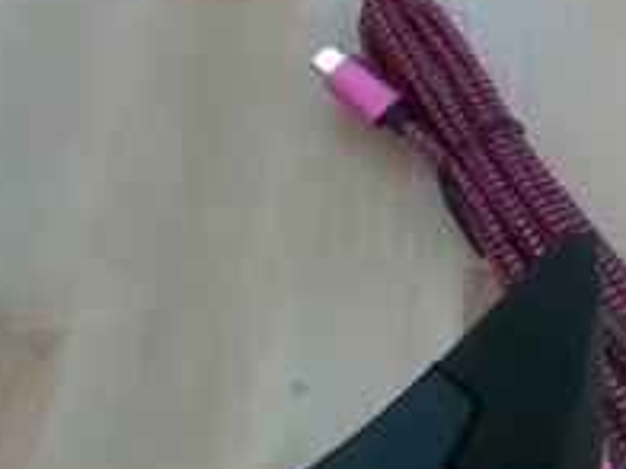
**Question:** Figure out whether the surface at (582, 36) or the surface at (544, 400) is nearer the camera.
**Answer:** Looking at the surface at (544, 400) and the surface at (582, 36), the camera sits closer to the surface at (544, 400).

**Question:** distance from camera to the surface at (528, 14)? Roughly is fine.
**Answer:** From the lens, the surface at (528, 14) is about 258mm away.

**Question:** Report the depth value at the surface at (595, 129). Roughly is fine.
**Answer:** In this image, the depth of the surface at (595, 129) is roughly 239mm.

**Question:** How far would I have to move to get from the surface at (595, 129) to the surface at (190, 429) in a straight line? Roughly is fine.
**Answer:** The Euclidean distance from the surface at (595, 129) to the surface at (190, 429) measures 110mm.

**Question:** Calculate the distance from the surface at (582, 36) to the surface at (528, 14). Roughly is fine.
**Answer:** The actual distance between the surface at (582, 36) and the surface at (528, 14) is close to 16mm.

